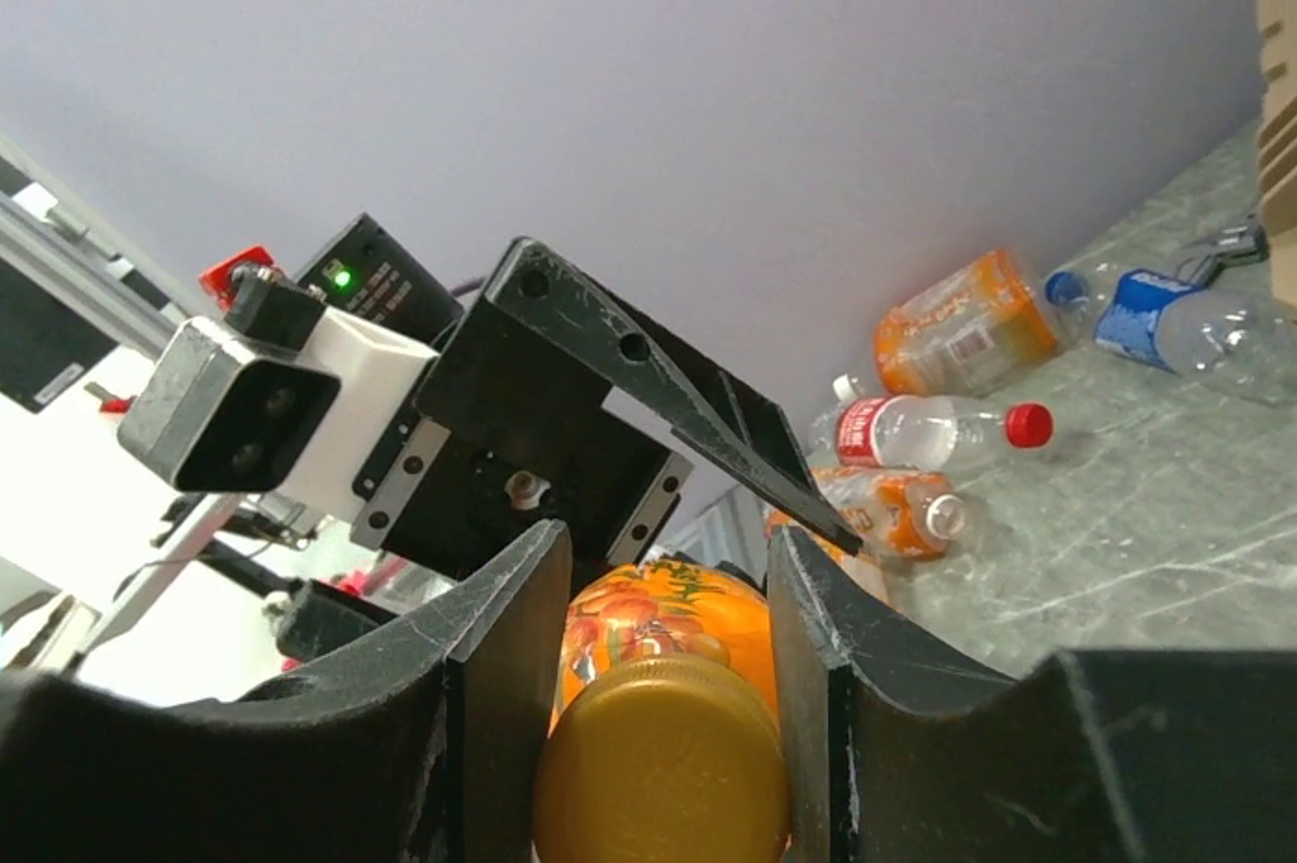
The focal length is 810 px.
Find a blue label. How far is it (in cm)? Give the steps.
Pixel: (1144, 291)
Edge pixels: (1127, 356), (1162, 276)
Size in the image = √((1162 − 1127)² + (356 − 276)²) = 87 px
Real size ≈ 5.9 cm
Distance from the camera = focal length × real size / size in the image = 810 × 5.9 / 87 = 54.9 cm
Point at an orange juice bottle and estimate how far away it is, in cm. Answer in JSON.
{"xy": [658, 773], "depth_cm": 11.3}
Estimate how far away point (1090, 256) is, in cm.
72.3
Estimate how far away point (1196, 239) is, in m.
0.64
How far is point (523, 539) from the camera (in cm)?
13.1
